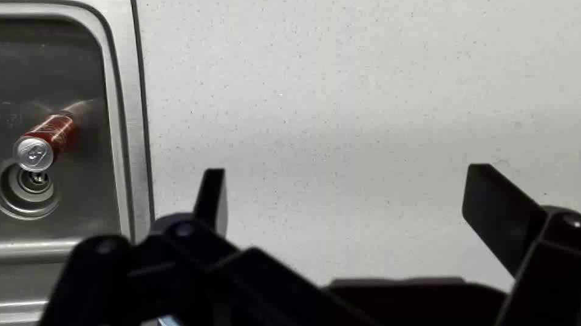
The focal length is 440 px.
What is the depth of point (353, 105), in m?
0.62
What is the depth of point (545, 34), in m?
0.61
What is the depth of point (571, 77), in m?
0.64
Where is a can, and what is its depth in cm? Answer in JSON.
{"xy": [37, 148], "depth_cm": 61.6}
